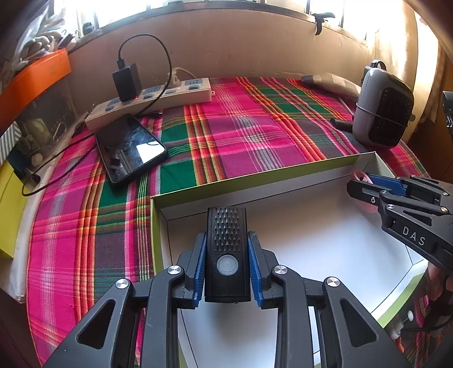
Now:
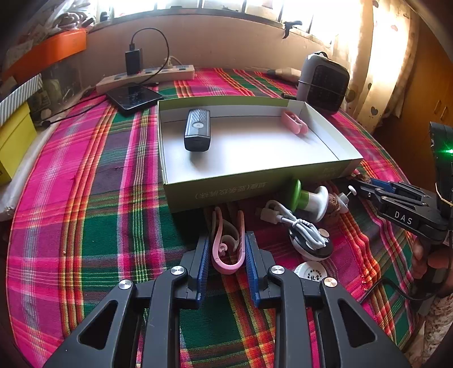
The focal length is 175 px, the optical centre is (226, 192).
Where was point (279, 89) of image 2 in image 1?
[324, 108]
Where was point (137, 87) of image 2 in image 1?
[133, 125]
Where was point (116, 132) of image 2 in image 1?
[105, 231]
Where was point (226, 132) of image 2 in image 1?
[273, 241]
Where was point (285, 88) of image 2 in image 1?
[330, 105]
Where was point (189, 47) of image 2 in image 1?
[201, 53]
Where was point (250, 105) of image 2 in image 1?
[309, 174]
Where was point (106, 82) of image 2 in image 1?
[97, 115]
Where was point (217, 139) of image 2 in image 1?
hidden
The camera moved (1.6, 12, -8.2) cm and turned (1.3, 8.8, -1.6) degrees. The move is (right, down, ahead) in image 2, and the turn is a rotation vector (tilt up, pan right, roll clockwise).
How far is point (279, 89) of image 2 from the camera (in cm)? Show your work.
Match in image 1: (324, 108)
Lens distortion: too large to triangulate
Depth ≈ 39.6 cm
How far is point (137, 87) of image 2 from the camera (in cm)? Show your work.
Match in image 1: (133, 125)
Lens distortion: too large to triangulate
Depth ≈ 28.2 cm
